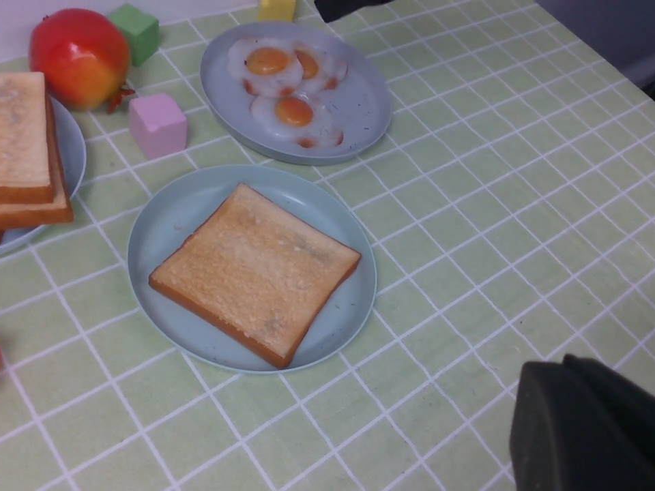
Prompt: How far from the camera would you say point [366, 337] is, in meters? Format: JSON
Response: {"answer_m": 0.49}

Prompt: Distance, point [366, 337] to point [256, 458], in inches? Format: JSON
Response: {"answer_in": 5}

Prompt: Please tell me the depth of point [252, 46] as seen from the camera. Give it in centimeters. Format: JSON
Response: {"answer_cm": 66}

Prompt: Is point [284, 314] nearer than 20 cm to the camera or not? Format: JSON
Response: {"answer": false}

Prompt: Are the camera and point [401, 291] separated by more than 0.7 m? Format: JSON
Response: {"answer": false}

